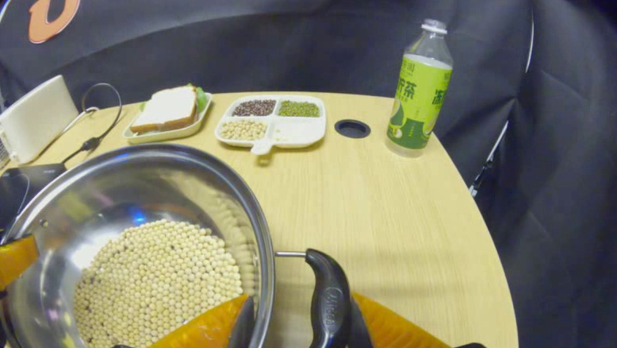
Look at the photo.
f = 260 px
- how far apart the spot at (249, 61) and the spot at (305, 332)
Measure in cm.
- 62.1 centimeters
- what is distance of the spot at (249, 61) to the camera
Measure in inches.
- 22.1 inches
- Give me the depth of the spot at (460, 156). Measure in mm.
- 724 millimeters
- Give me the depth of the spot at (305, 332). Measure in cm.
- 16.0 centimeters
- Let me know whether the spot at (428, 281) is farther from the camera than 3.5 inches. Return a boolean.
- true
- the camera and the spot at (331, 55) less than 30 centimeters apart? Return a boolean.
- false
